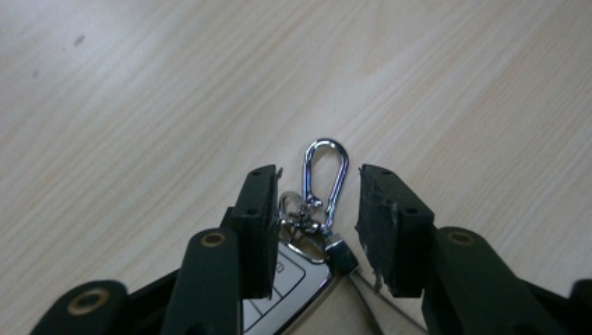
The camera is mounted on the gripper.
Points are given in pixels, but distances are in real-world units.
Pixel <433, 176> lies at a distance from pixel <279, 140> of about 78 millimetres.
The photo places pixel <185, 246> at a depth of 147 millimetres.
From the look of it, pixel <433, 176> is 145 millimetres from the camera.
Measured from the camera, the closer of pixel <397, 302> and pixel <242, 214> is pixel <242, 214>.
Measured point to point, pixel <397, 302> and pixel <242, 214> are 91 millimetres apart.
